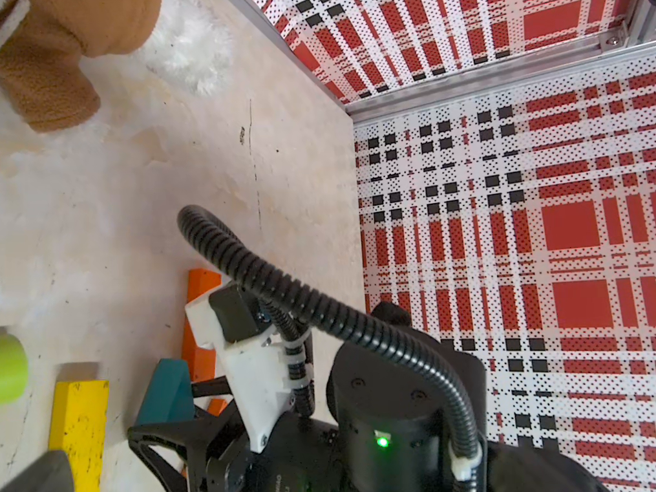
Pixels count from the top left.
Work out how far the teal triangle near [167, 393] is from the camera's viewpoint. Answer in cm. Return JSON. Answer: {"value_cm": 31.4}
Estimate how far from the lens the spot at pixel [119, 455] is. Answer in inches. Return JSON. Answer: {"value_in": 11.5}
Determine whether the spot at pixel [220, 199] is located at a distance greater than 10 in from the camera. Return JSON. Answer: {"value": true}
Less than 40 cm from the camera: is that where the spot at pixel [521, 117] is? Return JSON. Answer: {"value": false}
